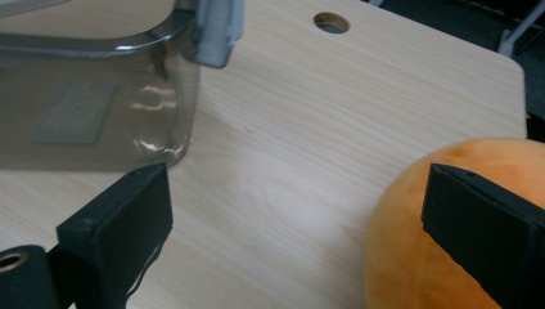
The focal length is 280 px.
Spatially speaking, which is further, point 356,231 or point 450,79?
point 450,79

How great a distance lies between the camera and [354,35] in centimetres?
36.2

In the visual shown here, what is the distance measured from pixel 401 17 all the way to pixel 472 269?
422 mm

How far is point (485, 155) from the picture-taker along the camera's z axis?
12.7 cm

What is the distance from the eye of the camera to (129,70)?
0.115m

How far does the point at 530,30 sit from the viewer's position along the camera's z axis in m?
1.630

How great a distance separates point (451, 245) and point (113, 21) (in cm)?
37.9

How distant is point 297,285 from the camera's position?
0.623 ft

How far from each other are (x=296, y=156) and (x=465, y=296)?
16.7 centimetres

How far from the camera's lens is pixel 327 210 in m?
0.223

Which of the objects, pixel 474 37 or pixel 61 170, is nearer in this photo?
pixel 61 170

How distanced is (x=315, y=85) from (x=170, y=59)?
0.202 meters

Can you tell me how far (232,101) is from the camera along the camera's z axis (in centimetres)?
27.4

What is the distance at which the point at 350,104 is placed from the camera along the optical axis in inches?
11.47

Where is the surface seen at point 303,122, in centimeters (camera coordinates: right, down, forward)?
(3.1, -3.0, 27.0)

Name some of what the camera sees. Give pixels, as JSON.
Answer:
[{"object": "orange fruit", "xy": [417, 225]}]

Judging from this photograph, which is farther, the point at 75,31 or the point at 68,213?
the point at 75,31

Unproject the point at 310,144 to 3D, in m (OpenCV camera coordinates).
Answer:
(0.035, -0.009, 0.256)
